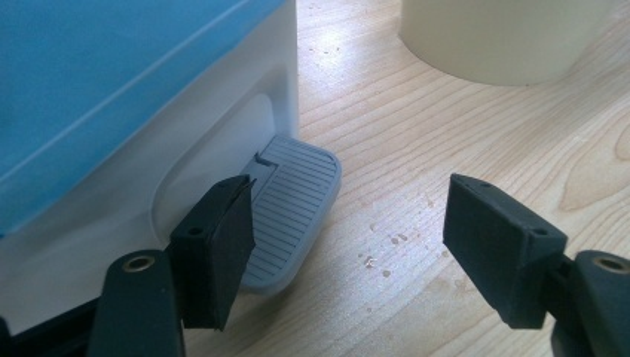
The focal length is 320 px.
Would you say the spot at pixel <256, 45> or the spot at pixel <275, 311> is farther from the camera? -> The spot at pixel <275, 311>
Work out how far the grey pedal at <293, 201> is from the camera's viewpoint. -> About 13.9 centimeters
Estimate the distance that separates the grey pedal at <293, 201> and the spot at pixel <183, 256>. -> About 7.3 centimeters
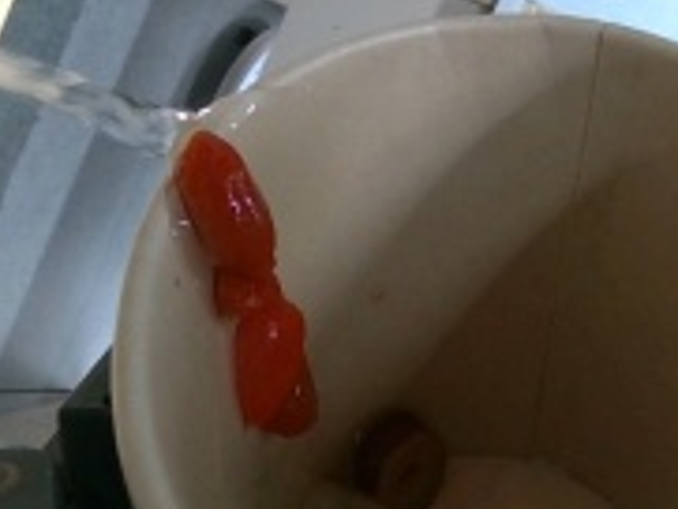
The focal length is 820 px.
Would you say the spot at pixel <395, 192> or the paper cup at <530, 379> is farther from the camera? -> The paper cup at <530, 379>
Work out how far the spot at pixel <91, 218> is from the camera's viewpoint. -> About 180.5 centimeters
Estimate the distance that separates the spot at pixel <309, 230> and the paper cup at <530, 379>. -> About 6.2 centimeters
